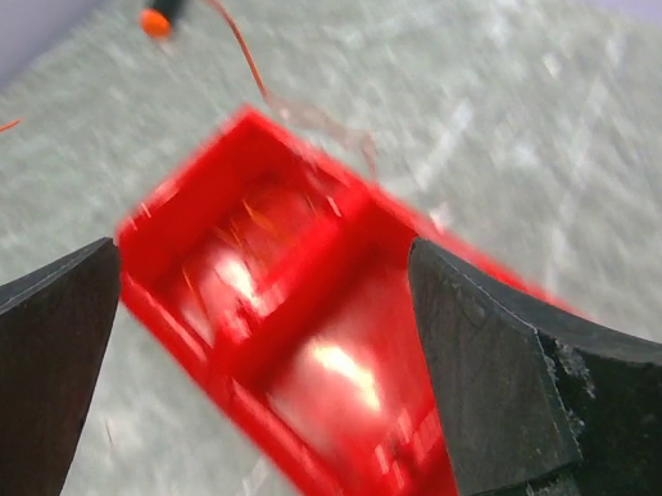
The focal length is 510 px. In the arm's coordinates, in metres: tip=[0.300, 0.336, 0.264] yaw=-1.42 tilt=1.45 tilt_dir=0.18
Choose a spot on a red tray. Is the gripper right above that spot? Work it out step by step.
Red tray: pixel (264, 256)
Going straight down, the gripper lands at: (349, 402)
Gap right in the image ≈ -0.062 m
Gap up in the image ≈ 0.116 m
Image right, in the arm's axes = (cos(yaw), sin(yaw)) = (cos(-1.42), sin(-1.42)) = (0.150, -0.989)
Image up, in the arm's axes = (-sin(yaw), cos(yaw)) = (0.989, 0.150)
Move = gap right × image right + gap up × image up = -0.062 × (0.150, -0.989) + 0.116 × (0.989, 0.150) = (0.105, 0.079) m
New position = tip + move = (0.300, 0.336) + (0.105, 0.079) = (0.405, 0.415) m
Distance to move = √(0.105² + 0.079²) = 0.131 m
Lined up (within 0.02 m)? 0.131 ≥ 0.02, so no
